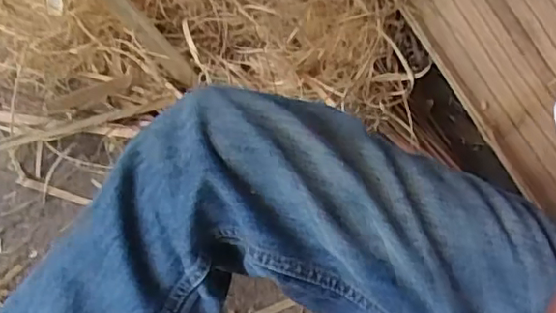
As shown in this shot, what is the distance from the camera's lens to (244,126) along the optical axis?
433 millimetres

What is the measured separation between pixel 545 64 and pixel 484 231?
0.323 meters

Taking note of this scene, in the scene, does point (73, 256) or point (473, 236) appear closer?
point (473, 236)

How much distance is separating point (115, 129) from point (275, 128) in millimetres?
408

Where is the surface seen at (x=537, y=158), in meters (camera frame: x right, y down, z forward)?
(0.304, 0.002, 0.678)

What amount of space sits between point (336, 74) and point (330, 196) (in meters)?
0.407

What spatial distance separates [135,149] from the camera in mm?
464

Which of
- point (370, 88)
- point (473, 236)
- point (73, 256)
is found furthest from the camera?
point (370, 88)

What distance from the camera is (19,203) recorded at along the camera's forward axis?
2.577 ft

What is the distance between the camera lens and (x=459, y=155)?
2.556 feet

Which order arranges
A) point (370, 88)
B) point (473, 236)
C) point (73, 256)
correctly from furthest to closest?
point (370, 88)
point (73, 256)
point (473, 236)

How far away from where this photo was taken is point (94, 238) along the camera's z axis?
46.8cm

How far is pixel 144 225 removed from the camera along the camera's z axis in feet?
1.519

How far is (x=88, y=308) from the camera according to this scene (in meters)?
0.476

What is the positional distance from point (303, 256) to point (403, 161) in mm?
104

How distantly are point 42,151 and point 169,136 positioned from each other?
0.431m

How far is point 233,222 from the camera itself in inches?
17.33

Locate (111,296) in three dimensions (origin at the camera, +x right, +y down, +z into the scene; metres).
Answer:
(-0.127, 0.109, 0.469)

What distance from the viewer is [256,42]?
81.4 cm

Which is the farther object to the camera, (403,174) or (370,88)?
(370,88)

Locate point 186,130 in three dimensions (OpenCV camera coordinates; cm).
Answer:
(-6.4, -1.7, 44.3)
